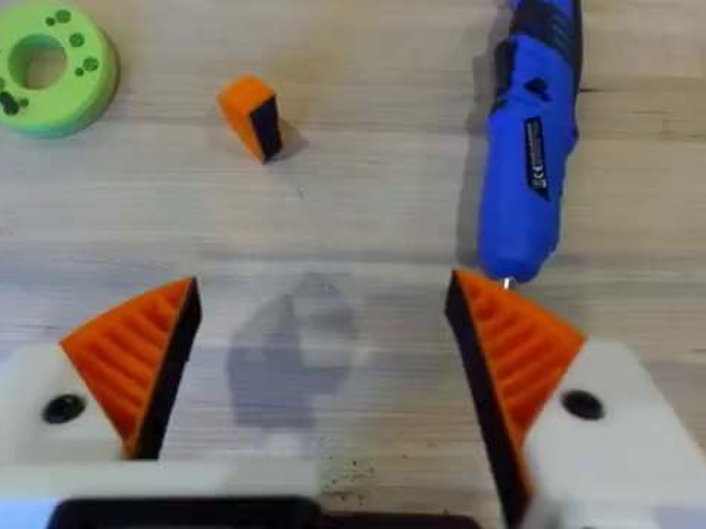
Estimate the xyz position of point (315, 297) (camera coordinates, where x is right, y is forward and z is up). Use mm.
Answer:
(-25, 350, -22)

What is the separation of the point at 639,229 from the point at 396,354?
0.598 feet

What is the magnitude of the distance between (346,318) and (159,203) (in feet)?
0.474

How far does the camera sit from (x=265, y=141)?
317mm

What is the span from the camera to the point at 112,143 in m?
0.349

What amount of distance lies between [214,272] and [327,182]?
9.6 cm

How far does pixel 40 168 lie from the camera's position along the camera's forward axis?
0.343 metres

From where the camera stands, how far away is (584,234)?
36.9cm

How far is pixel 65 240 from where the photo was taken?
34.0 centimetres

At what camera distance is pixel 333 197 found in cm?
35.7

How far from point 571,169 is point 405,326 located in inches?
6.10

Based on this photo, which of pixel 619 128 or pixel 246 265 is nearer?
pixel 246 265

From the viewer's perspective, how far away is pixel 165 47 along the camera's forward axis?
0.358 m

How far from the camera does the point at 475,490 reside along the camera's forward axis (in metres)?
0.348

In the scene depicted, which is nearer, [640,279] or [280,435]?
[280,435]

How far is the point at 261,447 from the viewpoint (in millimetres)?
339

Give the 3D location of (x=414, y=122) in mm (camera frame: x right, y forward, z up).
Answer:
(41, 367, 96)

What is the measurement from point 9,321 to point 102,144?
5.11 inches

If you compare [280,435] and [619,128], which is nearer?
[280,435]

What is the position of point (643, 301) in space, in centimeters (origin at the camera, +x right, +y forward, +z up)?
(19.0, 36.7, -2.4)

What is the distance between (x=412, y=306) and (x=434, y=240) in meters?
0.046
